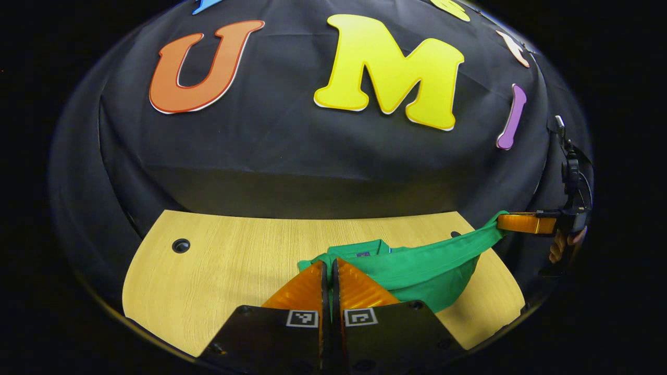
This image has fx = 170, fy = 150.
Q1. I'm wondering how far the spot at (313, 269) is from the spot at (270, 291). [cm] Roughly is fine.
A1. 25 cm

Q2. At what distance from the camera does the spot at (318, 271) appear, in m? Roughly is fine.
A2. 0.12 m

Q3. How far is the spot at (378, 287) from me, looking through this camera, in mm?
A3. 94 mm

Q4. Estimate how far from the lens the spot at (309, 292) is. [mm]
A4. 91 mm

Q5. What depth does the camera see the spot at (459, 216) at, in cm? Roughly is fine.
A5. 52 cm

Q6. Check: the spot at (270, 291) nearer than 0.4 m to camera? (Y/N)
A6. Y

